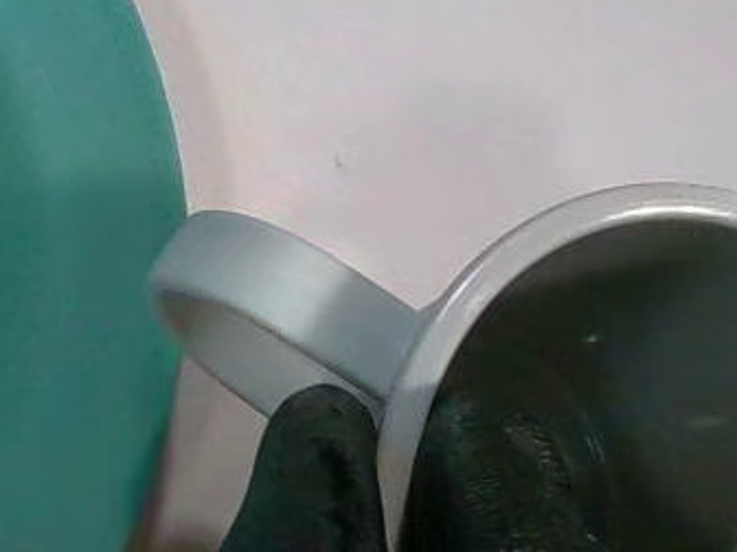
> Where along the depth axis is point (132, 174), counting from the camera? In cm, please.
roughly 16.7 cm
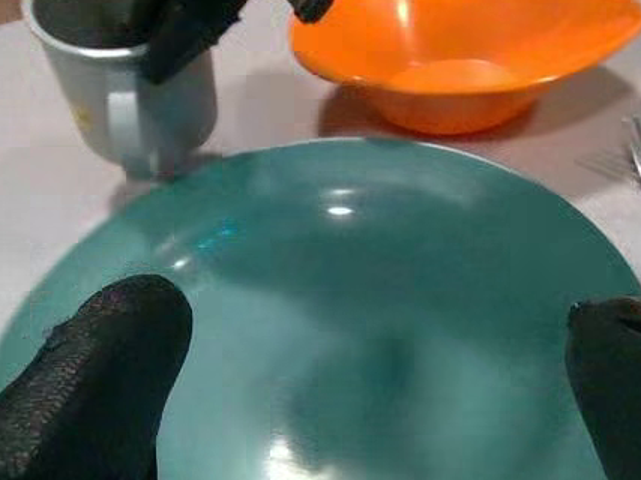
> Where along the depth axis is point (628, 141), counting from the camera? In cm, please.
roughly 30.8 cm
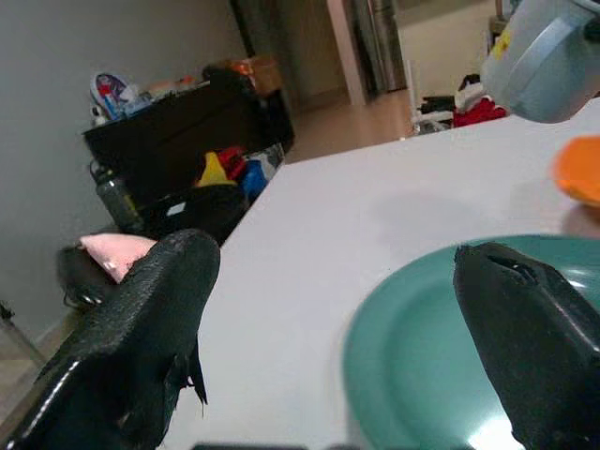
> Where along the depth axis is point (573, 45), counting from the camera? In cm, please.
roughly 19.9 cm
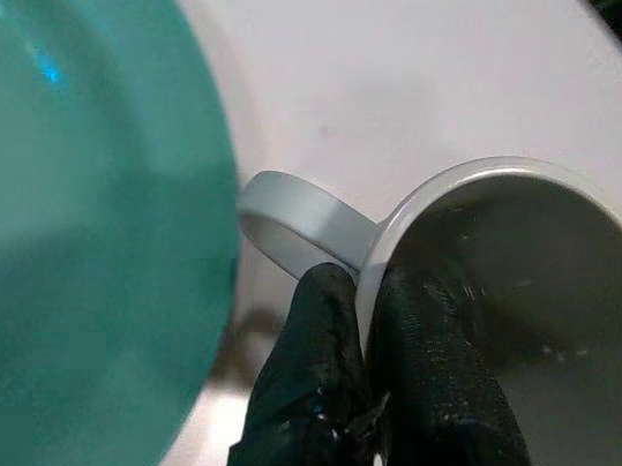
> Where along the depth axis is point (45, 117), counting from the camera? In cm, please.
roughly 14.6 cm
